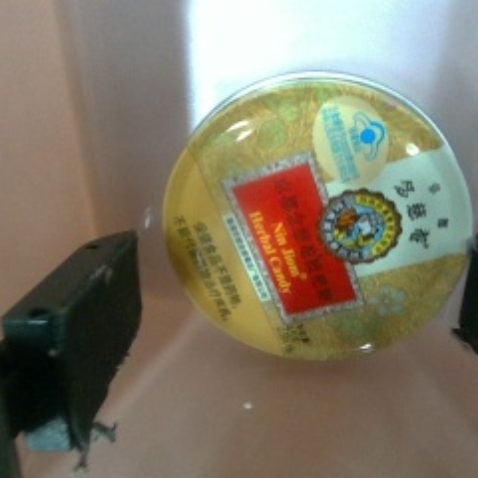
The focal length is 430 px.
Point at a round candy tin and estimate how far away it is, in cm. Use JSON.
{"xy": [319, 214], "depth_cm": 9.5}
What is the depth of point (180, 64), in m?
0.106
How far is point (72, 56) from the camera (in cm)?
10.8
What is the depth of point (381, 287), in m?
0.102
